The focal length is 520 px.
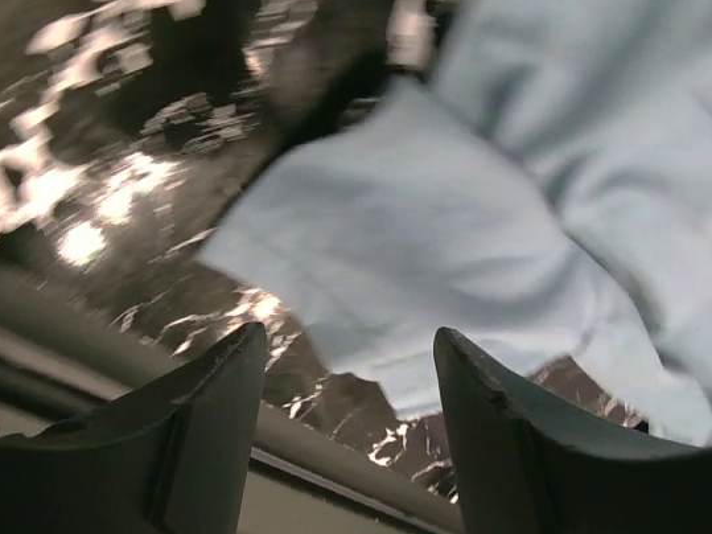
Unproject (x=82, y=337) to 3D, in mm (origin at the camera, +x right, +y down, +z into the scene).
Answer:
(-119, 31, 223)

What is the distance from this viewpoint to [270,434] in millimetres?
295

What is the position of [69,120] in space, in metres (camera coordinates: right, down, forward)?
(-0.100, -0.051, 0.179)

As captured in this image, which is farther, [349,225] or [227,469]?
[349,225]

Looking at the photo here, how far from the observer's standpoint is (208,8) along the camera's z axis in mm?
176

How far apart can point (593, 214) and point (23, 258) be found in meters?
0.263

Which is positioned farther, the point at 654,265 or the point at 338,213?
the point at 654,265

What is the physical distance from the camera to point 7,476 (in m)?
0.046

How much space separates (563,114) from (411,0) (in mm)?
83

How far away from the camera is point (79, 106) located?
17.8 cm

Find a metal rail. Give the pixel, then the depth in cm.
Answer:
(329, 461), 32.7 cm

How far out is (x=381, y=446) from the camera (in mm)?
336

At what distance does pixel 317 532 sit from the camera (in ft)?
1.178

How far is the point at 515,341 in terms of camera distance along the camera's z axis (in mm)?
264

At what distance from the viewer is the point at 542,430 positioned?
0.078m

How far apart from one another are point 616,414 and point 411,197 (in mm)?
317

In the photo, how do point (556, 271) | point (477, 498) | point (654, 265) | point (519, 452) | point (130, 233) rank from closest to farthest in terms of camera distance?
1. point (519, 452)
2. point (477, 498)
3. point (130, 233)
4. point (556, 271)
5. point (654, 265)

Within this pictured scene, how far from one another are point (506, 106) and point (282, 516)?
0.283 m
